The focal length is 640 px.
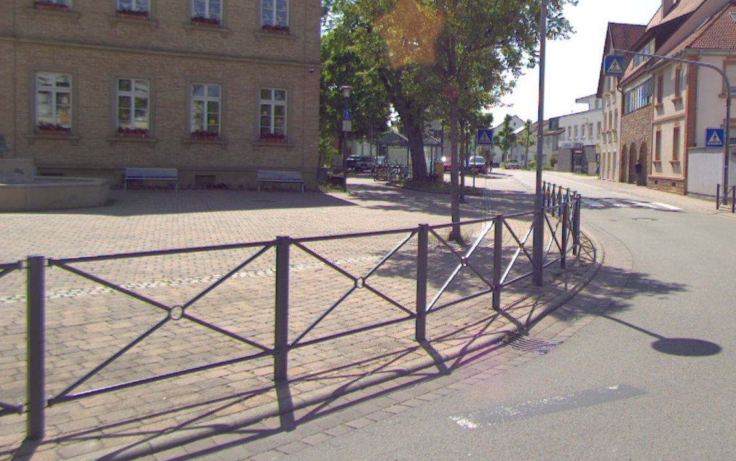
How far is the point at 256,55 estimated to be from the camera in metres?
25.8

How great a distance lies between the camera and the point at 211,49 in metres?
25.5

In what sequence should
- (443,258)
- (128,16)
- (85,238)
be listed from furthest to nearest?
1. (128,16)
2. (85,238)
3. (443,258)

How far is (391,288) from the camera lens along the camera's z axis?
7.87m

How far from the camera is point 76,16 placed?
24.1 meters

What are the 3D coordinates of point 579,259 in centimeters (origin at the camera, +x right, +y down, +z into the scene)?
(352, 48, 1030)

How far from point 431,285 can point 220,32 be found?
2029cm

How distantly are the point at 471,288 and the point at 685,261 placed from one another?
4.54 metres

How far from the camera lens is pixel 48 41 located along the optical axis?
947 inches

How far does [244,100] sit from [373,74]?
29.0 feet

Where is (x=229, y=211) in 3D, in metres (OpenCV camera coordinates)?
(-3.08, -0.42, 15.16)

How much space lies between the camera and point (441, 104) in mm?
12282

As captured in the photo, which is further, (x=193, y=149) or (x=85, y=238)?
(x=193, y=149)

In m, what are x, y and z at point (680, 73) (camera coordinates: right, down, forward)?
(16.19, -7.80, 30.76)

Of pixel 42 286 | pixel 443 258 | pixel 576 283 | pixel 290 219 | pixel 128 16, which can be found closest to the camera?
pixel 42 286

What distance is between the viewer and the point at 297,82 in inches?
1044

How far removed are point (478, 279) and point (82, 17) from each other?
21.2 m

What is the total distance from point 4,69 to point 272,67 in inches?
349

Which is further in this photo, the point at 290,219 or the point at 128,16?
the point at 128,16

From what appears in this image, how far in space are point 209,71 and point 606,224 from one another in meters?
16.8

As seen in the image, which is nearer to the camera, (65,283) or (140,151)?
(65,283)

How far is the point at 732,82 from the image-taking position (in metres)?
29.8

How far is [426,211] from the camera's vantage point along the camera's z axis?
1726 centimetres
